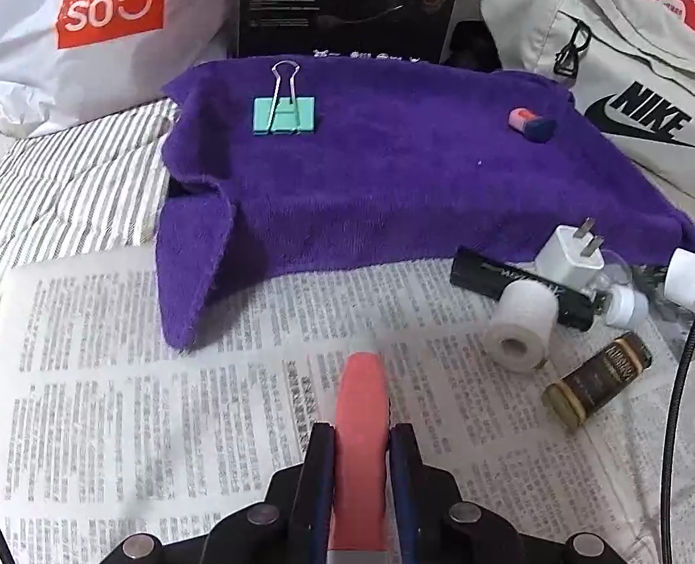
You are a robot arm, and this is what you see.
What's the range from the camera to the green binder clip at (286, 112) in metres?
approx. 0.265 m
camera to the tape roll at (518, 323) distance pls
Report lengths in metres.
approx. 0.157 m
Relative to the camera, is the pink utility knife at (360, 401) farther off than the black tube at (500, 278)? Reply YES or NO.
NO
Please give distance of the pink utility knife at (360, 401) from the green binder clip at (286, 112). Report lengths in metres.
approx. 0.219 m
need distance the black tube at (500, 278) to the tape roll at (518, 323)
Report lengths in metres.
approx. 0.038 m
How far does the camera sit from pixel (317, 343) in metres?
approx. 0.168 m
